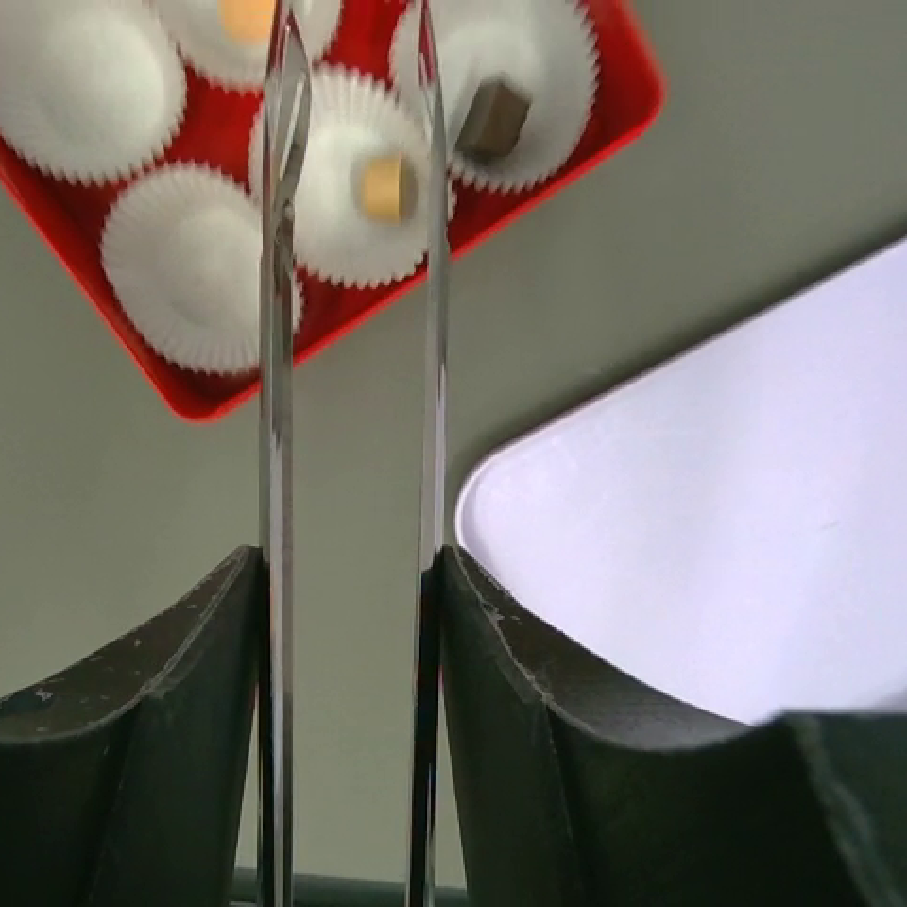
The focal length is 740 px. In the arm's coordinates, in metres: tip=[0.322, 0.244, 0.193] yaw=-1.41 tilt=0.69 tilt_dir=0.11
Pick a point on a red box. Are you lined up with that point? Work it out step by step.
Red box: at (68, 212)
Going straight down, the gripper lands at: (337, 430)
Offset right in the image ~ -0.102 m
Offset up in the image ~ 0.087 m
Image right, in the arm's axes = (cos(yaw), sin(yaw)) = (cos(-1.41), sin(-1.41)) = (0.160, -0.987)
Image up, in the arm's axes = (-sin(yaw), cos(yaw)) = (0.987, 0.160)
Move = offset right * image right + offset up * image up = -0.102 * (0.160, -0.987) + 0.087 * (0.987, 0.160) = (0.070, 0.115) m
New position = tip + move = (0.322, 0.244) + (0.070, 0.115) = (0.392, 0.359) m
Distance to move = sqrt(0.070**2 + 0.115**2) = 0.135 m
Lined up (within 0.02 m)? 0.135 >= 0.02, so no
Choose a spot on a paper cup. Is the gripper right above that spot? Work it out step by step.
Paper cup: at (80, 84)
Going straight down, the gripper lands at: (337, 430)
Offset right in the image ~ -0.094 m
Offset up in the image ~ 0.131 m
Image right, in the arm's axes = (cos(yaw), sin(yaw)) = (cos(-1.41), sin(-1.41)) = (0.160, -0.987)
Image up, in the arm's axes = (-sin(yaw), cos(yaw)) = (0.987, 0.160)
Move = offset right * image right + offset up * image up = -0.094 * (0.160, -0.987) + 0.131 * (0.987, 0.160) = (0.114, 0.114) m
New position = tip + move = (0.322, 0.244) + (0.114, 0.114) = (0.436, 0.358) m
Distance to move = sqrt(0.114**2 + 0.114**2) = 0.161 m
Lined up (within 0.02 m)? 0.161 >= 0.02, so no
